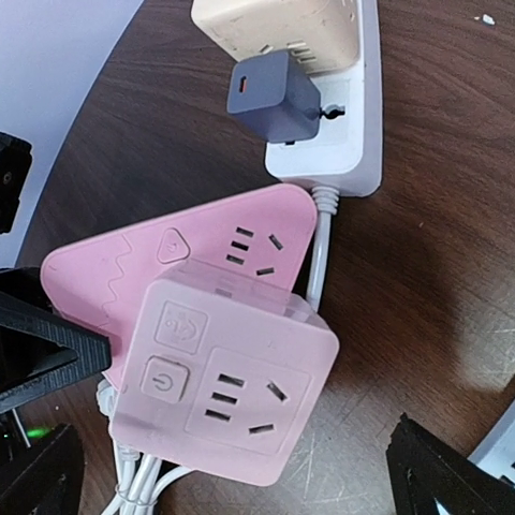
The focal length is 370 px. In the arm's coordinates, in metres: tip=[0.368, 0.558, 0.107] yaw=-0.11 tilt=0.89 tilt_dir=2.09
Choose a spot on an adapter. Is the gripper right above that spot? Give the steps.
Adapter: at (188, 358)
Where the gripper would land: (250, 445)
Offset right in the picture ≈ -0.011 m
Offset up in the picture ≈ 0.027 m
Picture right, in the arm's axes = (cos(yaw), sin(yaw)) = (cos(-0.11), sin(-0.11)) = (0.994, -0.110)
Picture up, in the arm's axes = (-sin(yaw), cos(yaw)) = (0.110, 0.994)
Move = offset right × picture right + offset up × picture up = -0.011 × (0.994, -0.110) + 0.027 × (0.110, 0.994) = (-0.008, 0.028) m
New position = tip + move = (0.368, 0.558) + (-0.008, 0.028) = (0.360, 0.586) m
Distance to move = √((-0.008)² + 0.028²) = 0.029 m
Lined up (within 0.02 m)? 0.029 ≥ 0.02, so no
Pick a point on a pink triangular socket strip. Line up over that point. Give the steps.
Pink triangular socket strip: at (254, 233)
Where the gripper would land: (250, 445)
Offset right in the picture ≈ -0.017 m
Offset up in the picture ≈ 0.077 m
Picture right, in the arm's axes = (cos(yaw), sin(yaw)) = (cos(-0.11), sin(-0.11)) = (0.994, -0.110)
Picture up, in the arm's axes = (-sin(yaw), cos(yaw)) = (0.110, 0.994)
Move = offset right × picture right + offset up × picture up = -0.017 × (0.994, -0.110) + 0.077 × (0.110, 0.994) = (-0.008, 0.078) m
New position = tip + move = (0.368, 0.558) + (-0.008, 0.078) = (0.360, 0.636) m
Distance to move = √((-0.008)² + 0.078²) = 0.078 m
Already lined up (within 0.02 m)? 0.078 ≥ 0.02, so no
